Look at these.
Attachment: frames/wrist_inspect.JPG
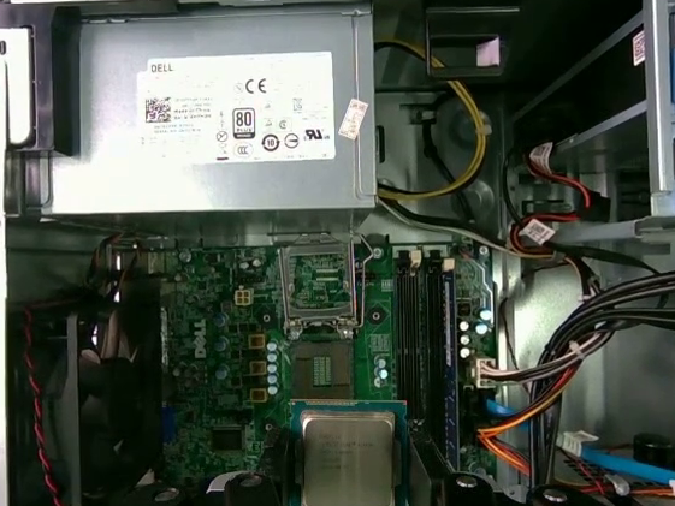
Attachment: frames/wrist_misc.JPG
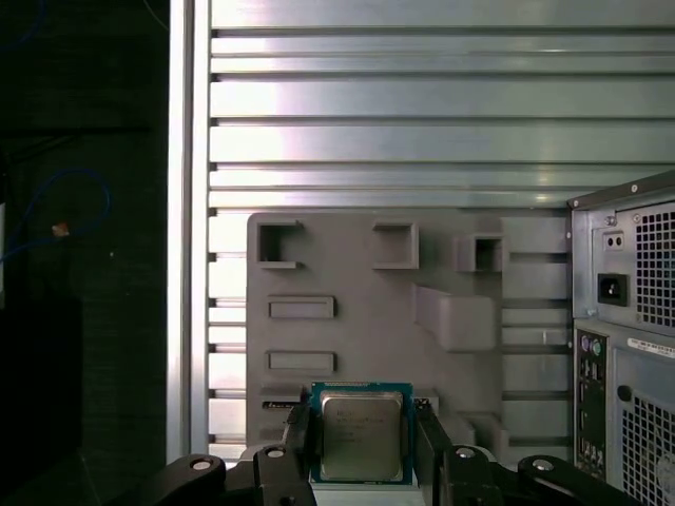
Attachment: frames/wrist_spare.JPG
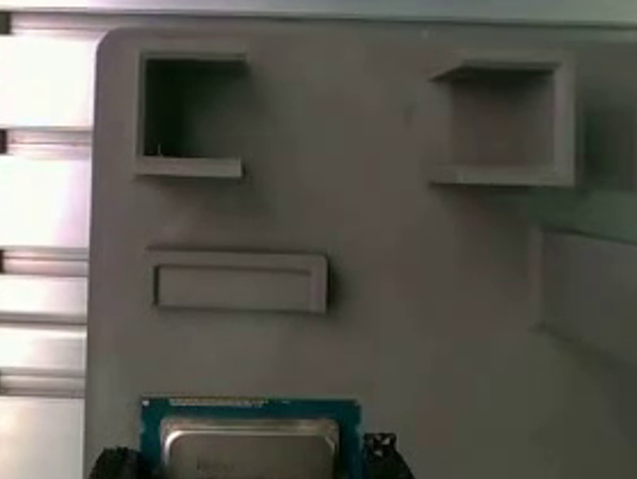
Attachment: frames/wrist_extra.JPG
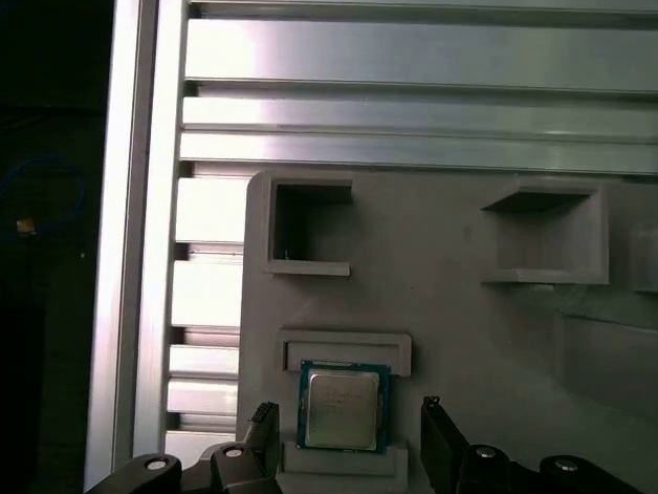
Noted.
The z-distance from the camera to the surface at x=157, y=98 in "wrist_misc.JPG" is 124 cm.
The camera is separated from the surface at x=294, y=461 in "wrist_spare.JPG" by 15 cm.
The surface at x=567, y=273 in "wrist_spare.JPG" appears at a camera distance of 28 cm.
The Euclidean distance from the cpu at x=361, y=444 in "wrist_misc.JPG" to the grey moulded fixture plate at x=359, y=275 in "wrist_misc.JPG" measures 21 cm.
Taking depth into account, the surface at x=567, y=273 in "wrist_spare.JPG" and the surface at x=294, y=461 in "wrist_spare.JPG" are 15 cm apart.
